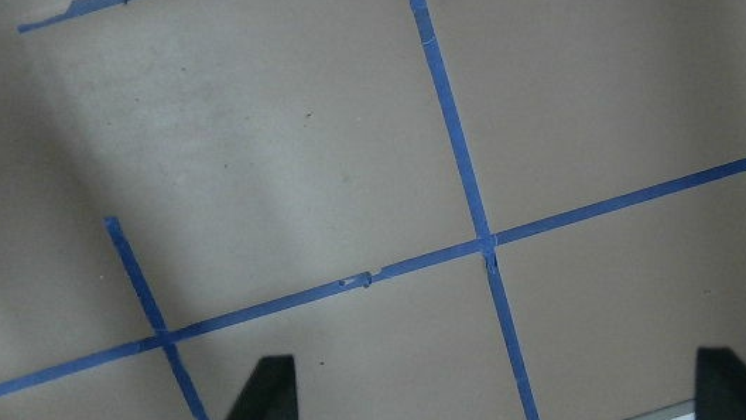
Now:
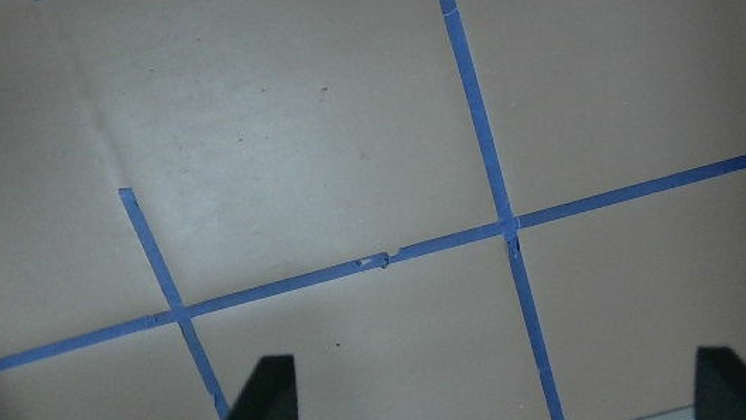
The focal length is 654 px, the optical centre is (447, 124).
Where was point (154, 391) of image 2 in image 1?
[138, 416]
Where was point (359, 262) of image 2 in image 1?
[342, 282]
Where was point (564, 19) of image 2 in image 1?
[536, 46]
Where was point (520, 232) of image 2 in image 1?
[497, 249]
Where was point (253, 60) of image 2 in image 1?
[238, 88]
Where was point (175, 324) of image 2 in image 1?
[161, 349]
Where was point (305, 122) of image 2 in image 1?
[289, 147]
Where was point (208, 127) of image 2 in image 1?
[193, 155]
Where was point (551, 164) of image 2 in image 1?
[526, 183]
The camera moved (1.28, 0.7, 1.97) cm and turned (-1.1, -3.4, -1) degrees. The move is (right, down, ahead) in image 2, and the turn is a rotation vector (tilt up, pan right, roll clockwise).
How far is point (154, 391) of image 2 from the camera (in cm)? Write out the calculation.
Same point in image 1: (138, 416)
Lens distortion: small
Without the rotation = (138, 416) rotated by (1.1, 3.4, 1) degrees = (182, 389)
Parallax in x = 182 - 154 = 28 px
Pixels from centre = 182 - 447 = -265 px
Depth = (focal length * move right - pixels from centre * move ahead) / parallax = (654 * 1.28 - (-265) * 1.97) / 28 = (837.12 - (-522.05)) / 28 = 1359.17 / 28 = 48.5 cm
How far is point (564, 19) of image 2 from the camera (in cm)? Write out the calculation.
Same point in image 1: (536, 46)
Lens distortion: small
Without the rotation = (536, 46) rotated by (1.1, 3.4, 1) degrees = (578, 34)
Parallax in y = 34 - 19 = 15 px
Pixels from centre = 34 - 124 = -90 px
Depth = (focal length * move down - pixels from centre * move ahead) / parallax = (654 * 0.7 - (-90) * 1.97) / 15 = (457.8 - (-177.3)) / 15 = 635.1 / 15 = 42.3 cm
